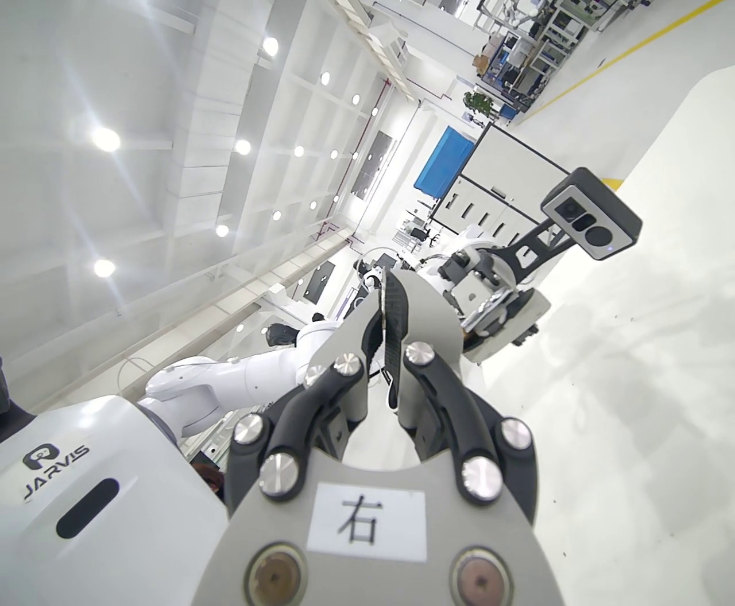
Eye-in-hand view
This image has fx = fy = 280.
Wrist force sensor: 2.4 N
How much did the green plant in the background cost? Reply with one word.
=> Unknown
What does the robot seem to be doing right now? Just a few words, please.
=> Holding its gripper closed, task unclear
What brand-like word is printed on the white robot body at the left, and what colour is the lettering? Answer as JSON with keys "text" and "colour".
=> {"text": "JARVIS", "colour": "black"}
Which is the more faraway one, the spot at pixel column 385, row 315 or the spot at column 101, row 53?
=> spot at column 101, row 53
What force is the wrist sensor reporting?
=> The wrist sensor is reporting a force of 2.4 N.
